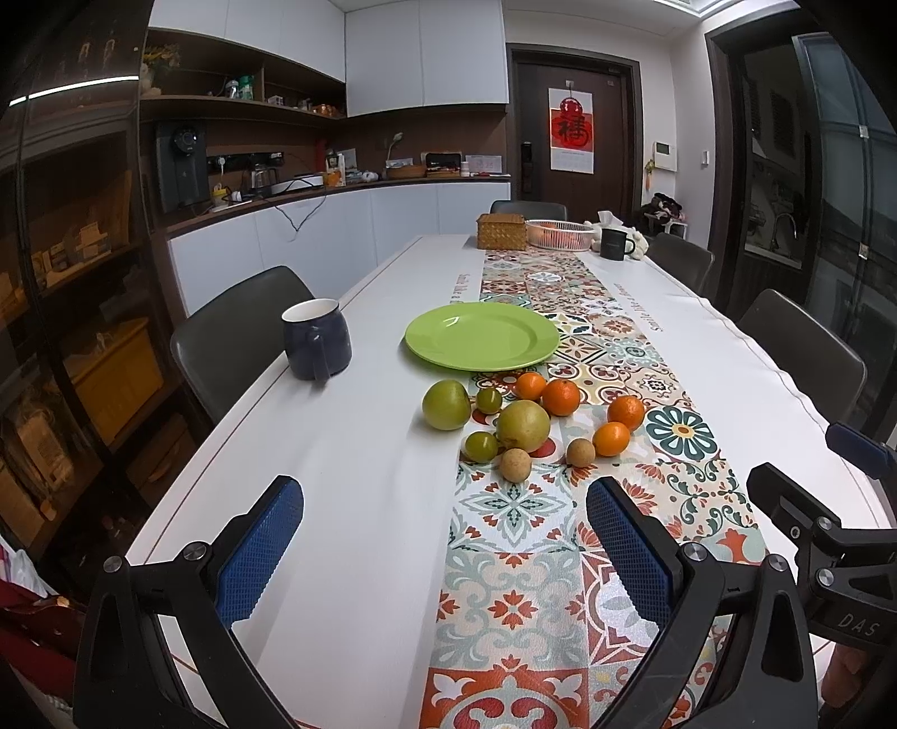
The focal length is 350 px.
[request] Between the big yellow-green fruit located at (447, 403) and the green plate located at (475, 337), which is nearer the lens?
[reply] the big yellow-green fruit
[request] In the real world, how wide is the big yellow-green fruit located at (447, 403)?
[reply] approx. 4.5 centimetres
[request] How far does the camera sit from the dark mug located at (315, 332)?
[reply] approx. 38.9 centimetres
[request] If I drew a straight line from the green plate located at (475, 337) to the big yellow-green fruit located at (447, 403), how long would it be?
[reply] approx. 20.7 centimetres
